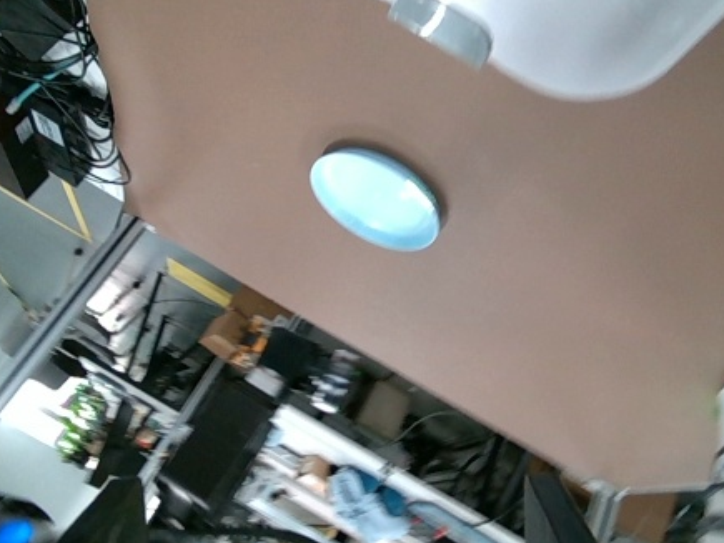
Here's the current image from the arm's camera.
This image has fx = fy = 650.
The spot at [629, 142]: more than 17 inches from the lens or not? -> yes
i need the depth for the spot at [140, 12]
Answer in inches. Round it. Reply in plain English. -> It's about 30 inches away.
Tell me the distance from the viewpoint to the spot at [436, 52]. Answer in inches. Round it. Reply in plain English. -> 24 inches from the camera.
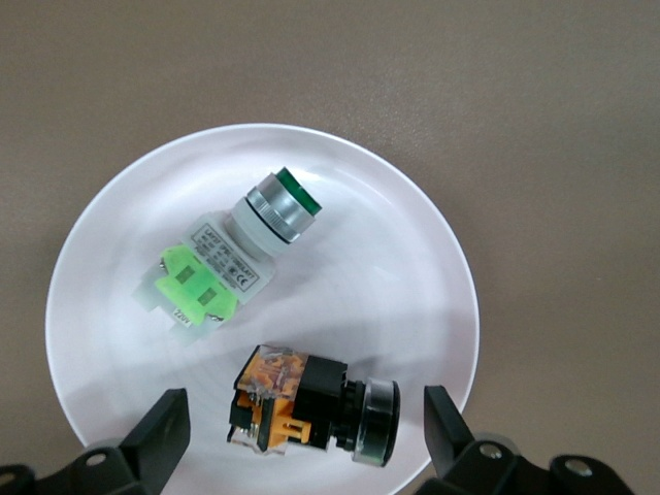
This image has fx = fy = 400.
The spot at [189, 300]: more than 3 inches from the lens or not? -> yes
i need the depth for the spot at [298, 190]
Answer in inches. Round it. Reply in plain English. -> It's about 6 inches away.
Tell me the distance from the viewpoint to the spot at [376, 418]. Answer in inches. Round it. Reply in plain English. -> 6 inches from the camera.
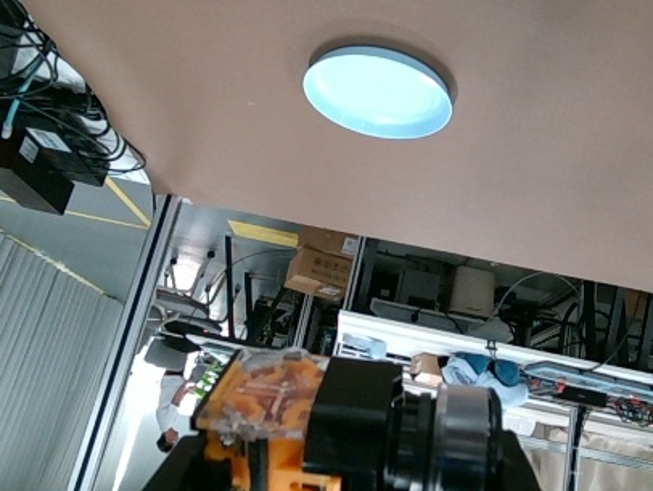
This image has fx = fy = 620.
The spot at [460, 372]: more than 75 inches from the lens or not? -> yes
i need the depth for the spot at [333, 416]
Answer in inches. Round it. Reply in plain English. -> It's about 5 inches away.
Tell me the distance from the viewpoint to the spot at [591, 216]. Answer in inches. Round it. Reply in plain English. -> 38 inches from the camera.
